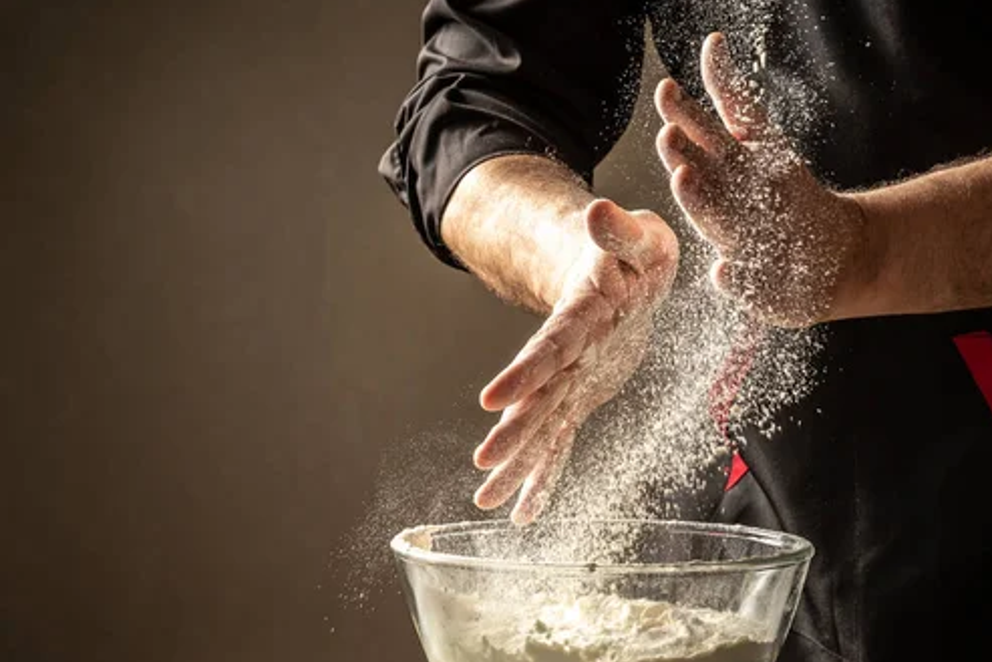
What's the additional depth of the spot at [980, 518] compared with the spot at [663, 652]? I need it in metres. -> 0.35 m.
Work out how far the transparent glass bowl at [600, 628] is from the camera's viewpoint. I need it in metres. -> 1.23 m.
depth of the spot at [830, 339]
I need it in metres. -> 1.60 m.
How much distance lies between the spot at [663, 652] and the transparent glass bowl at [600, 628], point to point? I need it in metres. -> 0.04 m.
